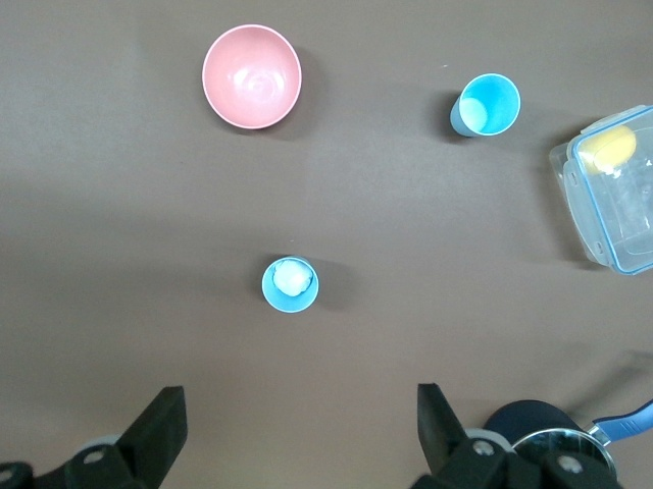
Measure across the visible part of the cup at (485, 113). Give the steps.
Physical size ≈ 8.3 cm
Edges: (485, 74), (485, 136)
Size in the image = 136 − 74 = 62 px
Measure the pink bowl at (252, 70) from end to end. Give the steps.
Physical size ≈ 13.5 cm
Edges: (216, 41), (288, 113)
Size in the image = √((288 − 216)² + (113 − 41)²) = 102 px
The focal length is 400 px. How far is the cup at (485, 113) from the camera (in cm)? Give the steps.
Depth = focal length × physical size ÷ size in the image = 400 × 8.3 ÷ 62 = 53.5 cm
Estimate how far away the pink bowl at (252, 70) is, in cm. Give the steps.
Depth = focal length × physical size ÷ size in the image = 400 × 13.5 ÷ 102 = 52.9 cm
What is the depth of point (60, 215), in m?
0.615
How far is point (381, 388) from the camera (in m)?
0.634
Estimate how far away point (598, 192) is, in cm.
51.7
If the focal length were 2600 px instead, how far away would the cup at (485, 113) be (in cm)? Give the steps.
Depth = focal length × physical size ÷ size in the image = 2600 × 8.3 ÷ 62 = 348.1 cm
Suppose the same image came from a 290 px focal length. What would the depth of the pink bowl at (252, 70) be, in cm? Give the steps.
Depth = focal length × physical size ÷ size in the image = 290 × 13.5 ÷ 102 = 38.4 cm
